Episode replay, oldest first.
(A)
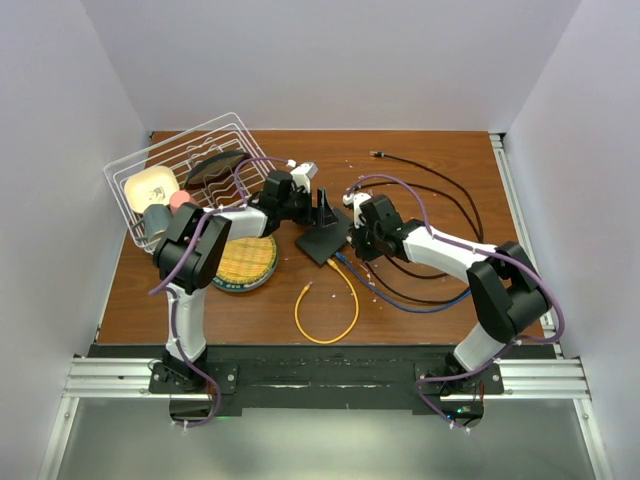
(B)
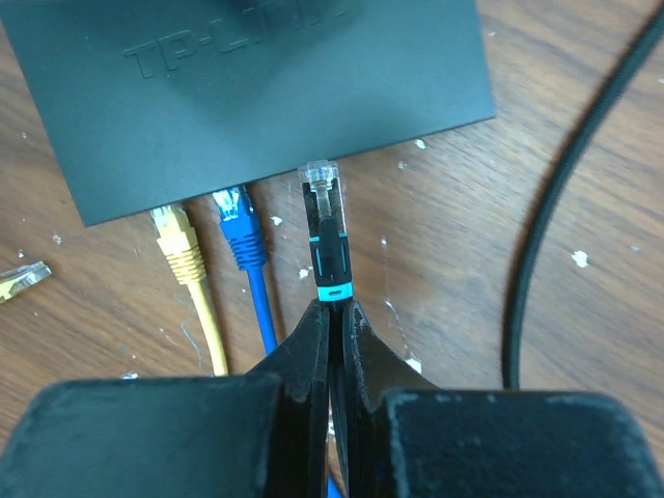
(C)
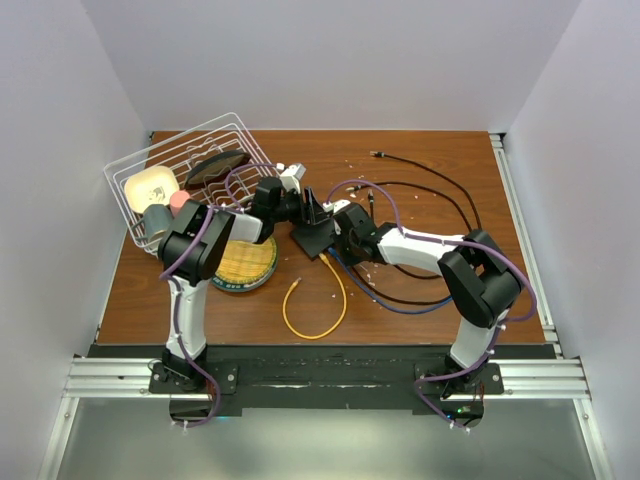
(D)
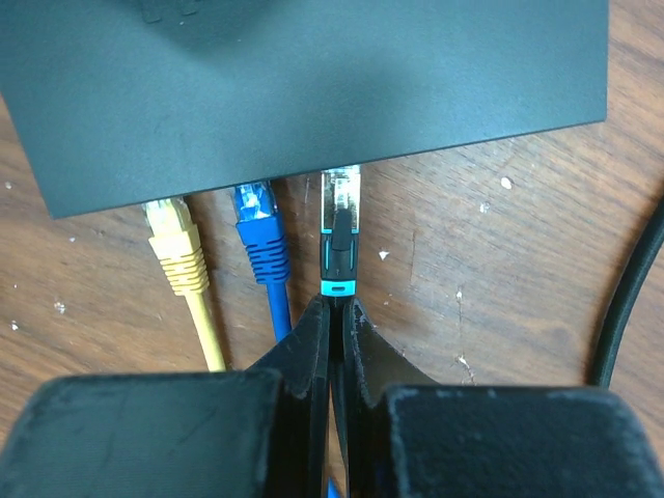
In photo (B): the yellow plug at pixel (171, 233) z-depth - 0.166 meters
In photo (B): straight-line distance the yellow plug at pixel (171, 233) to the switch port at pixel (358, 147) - 0.084 meters
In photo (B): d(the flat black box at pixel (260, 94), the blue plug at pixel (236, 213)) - 0.046 meters
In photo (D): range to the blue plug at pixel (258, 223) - 0.129 meters
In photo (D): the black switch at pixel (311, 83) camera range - 0.101 meters
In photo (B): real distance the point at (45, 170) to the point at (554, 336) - 0.238 meters
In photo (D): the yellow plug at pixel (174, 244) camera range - 0.132 meters
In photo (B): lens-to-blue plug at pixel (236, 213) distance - 0.160 meters
